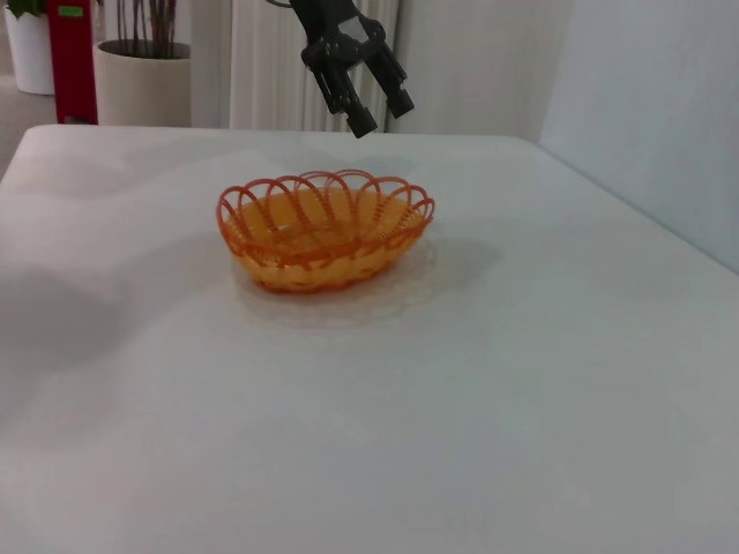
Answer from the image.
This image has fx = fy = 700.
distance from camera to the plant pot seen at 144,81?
Roughly 222.2 cm.
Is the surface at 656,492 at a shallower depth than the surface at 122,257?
Yes.
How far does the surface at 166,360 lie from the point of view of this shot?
Roughly 40.6 cm.
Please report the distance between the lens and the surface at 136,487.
Roughly 31.7 cm.
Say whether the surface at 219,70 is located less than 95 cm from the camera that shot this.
No.
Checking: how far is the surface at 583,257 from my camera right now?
Roughly 60.3 cm.
